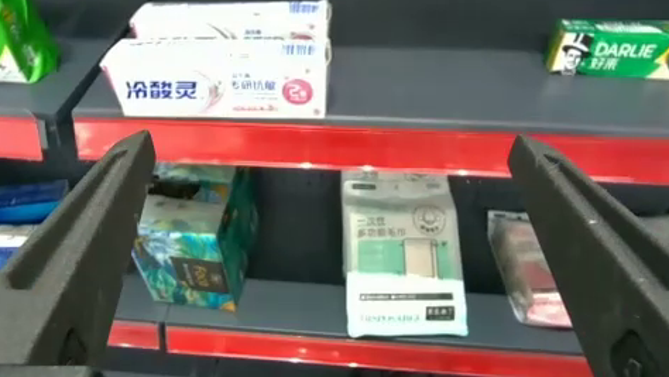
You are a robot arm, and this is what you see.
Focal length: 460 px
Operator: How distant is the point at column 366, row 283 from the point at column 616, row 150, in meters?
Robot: around 0.380 meters
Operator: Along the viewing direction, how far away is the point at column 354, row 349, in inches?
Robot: around 26.9 inches
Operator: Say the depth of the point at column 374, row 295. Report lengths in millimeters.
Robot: around 675 millimeters
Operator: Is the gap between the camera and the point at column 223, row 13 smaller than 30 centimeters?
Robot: no
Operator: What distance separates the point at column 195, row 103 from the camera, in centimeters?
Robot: around 38.4 centimeters
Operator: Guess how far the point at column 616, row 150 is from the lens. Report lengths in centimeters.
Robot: around 38.9 centimeters
